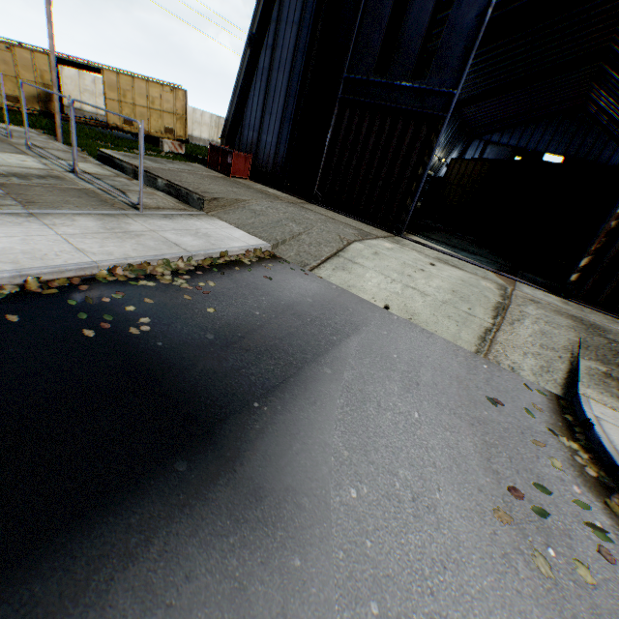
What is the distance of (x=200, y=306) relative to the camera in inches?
210

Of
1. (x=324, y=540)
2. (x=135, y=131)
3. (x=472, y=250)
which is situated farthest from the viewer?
(x=135, y=131)

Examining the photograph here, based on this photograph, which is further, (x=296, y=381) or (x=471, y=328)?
(x=471, y=328)

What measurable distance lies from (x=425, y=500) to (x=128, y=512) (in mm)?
2709

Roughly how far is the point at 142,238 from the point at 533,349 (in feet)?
29.0

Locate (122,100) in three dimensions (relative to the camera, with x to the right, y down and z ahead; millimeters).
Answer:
(-12727, -14240, 21047)

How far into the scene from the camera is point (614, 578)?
2.93 meters

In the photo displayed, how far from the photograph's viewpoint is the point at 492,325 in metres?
7.17

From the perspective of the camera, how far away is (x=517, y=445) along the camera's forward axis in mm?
4258

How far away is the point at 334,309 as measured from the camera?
6.57 m

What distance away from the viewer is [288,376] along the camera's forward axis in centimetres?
429

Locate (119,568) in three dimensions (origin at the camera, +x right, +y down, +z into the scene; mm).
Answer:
(-1287, 1752, 2096)

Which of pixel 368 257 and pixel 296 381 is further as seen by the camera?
pixel 368 257

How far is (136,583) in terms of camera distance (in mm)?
2051

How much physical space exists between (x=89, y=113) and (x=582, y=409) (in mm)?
37727

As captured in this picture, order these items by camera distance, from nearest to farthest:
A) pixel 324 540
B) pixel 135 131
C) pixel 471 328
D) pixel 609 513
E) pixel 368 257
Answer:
pixel 324 540
pixel 609 513
pixel 471 328
pixel 368 257
pixel 135 131

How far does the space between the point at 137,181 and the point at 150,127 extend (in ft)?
47.9

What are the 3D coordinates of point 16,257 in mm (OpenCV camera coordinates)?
(-4538, -803, 4801)

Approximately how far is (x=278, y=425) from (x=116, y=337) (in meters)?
2.46

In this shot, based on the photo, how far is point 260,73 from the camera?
14789 millimetres

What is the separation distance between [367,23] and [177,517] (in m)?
15.7

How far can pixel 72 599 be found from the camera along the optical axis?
6.28ft

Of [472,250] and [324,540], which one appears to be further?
[472,250]
